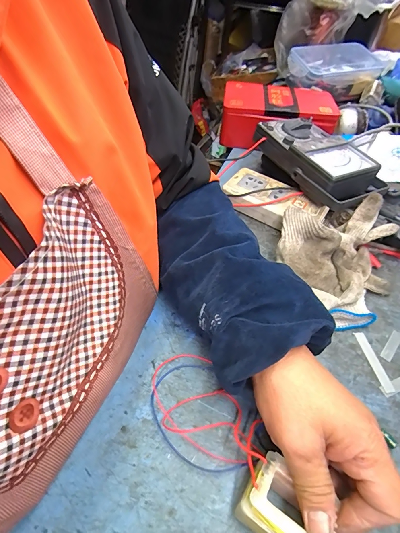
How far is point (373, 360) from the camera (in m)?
0.324
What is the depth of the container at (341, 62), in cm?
72.6
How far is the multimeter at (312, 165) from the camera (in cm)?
46.4
